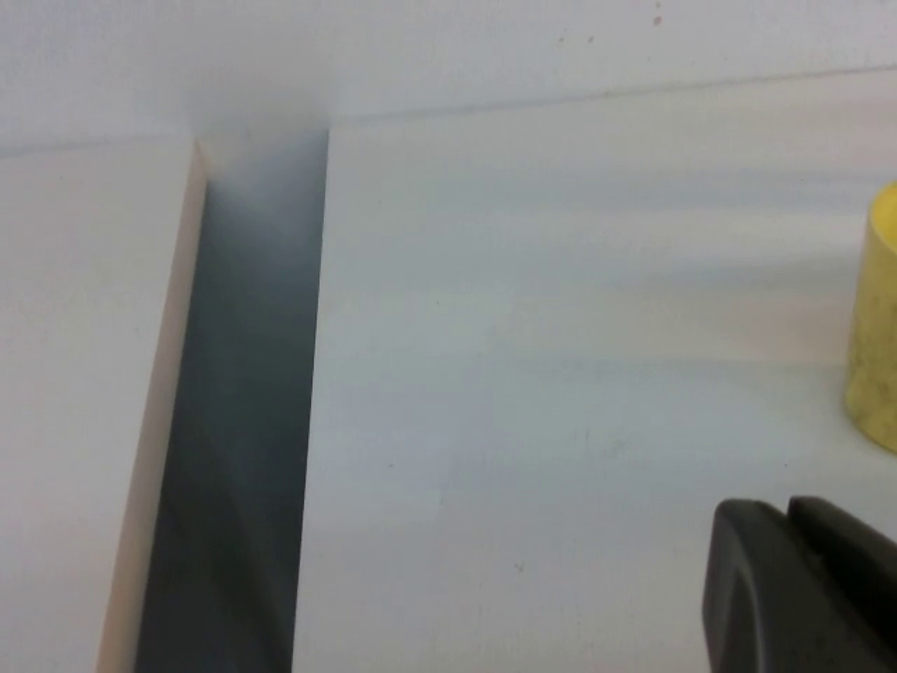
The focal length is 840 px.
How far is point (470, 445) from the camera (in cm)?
35.1
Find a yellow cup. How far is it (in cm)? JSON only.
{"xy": [871, 396], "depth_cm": 31.8}
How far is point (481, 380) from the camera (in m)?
0.38
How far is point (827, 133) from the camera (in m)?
0.53
